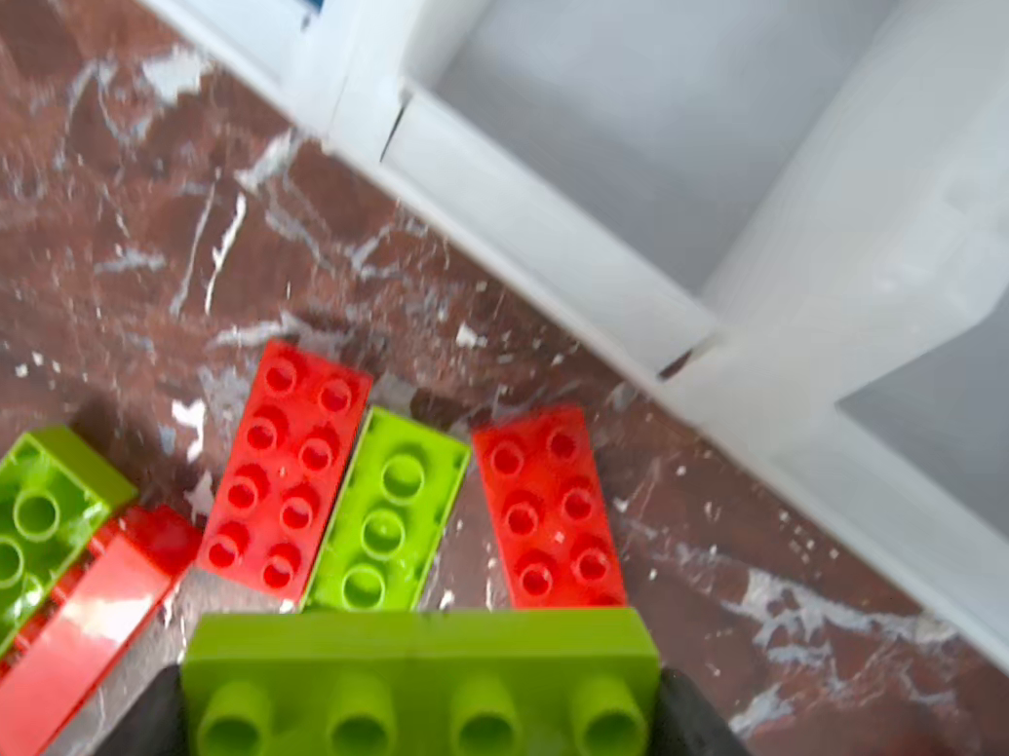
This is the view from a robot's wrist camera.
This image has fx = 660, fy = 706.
Going straight from the red lego at 302,421 to the green lego at 56,490 covers 7.2 cm.
The real width of the red lego at 302,421 is roughly 3.1 cm.
The photo places the red lego at 302,421 at a depth of 18.5 cm.
